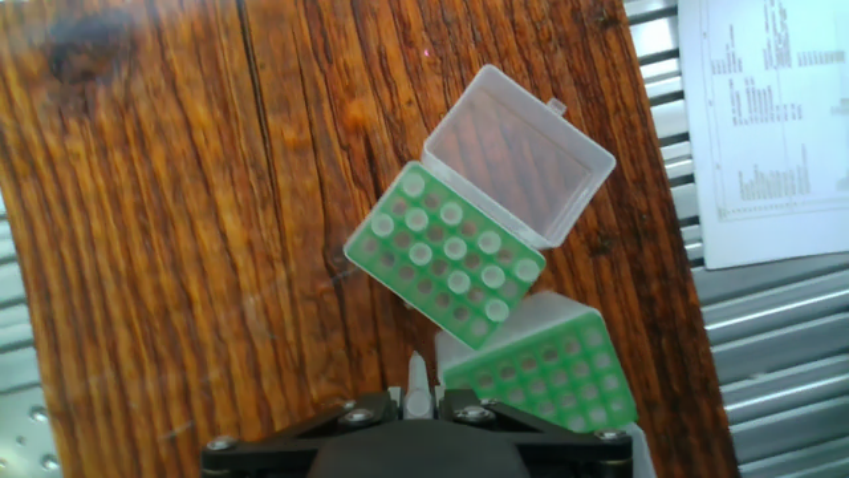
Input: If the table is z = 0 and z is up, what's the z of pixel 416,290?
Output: approximately 14 centimetres
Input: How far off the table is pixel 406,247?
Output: approximately 14 centimetres
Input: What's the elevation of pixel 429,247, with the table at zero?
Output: approximately 14 centimetres
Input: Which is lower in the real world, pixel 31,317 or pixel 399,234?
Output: pixel 31,317
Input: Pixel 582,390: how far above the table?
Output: approximately 14 centimetres
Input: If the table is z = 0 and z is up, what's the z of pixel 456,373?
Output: approximately 13 centimetres
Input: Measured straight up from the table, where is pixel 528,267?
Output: approximately 15 centimetres
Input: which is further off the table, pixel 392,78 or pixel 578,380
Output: pixel 578,380
